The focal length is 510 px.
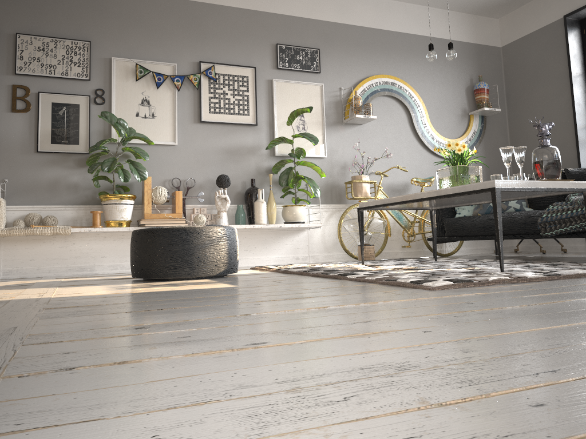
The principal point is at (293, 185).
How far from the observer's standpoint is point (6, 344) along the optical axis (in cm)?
118

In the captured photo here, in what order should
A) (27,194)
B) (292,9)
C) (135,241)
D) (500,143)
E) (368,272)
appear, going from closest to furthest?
(368,272), (135,241), (27,194), (292,9), (500,143)

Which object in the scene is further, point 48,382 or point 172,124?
point 172,124

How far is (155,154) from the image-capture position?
184 inches

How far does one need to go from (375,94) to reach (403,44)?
0.79 metres

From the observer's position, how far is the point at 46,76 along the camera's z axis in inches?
173

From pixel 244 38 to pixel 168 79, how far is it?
0.92m

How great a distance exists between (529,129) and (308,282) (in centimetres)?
456

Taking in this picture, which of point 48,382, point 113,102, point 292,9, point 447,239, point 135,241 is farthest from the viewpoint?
point 292,9

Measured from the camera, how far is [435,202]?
137 inches

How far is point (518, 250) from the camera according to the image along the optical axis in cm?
608

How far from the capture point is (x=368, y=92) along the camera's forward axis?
5.62 m

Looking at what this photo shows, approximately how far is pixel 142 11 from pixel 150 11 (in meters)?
0.07

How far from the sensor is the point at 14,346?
45.6 inches

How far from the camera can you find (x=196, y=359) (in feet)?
3.16

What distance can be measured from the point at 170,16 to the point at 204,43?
1.32ft

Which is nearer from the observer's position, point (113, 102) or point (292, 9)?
point (113, 102)

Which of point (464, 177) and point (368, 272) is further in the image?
point (464, 177)

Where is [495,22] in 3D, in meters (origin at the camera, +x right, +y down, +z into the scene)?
(2.61, -2.11, 6.54)

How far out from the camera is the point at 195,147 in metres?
4.84

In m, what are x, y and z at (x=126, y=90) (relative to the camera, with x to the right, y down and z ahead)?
(-1.52, -0.87, 4.63)

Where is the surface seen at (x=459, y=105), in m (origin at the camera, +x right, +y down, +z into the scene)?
(2.02, -0.97, 6.14)

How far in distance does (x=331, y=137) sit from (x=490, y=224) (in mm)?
1870
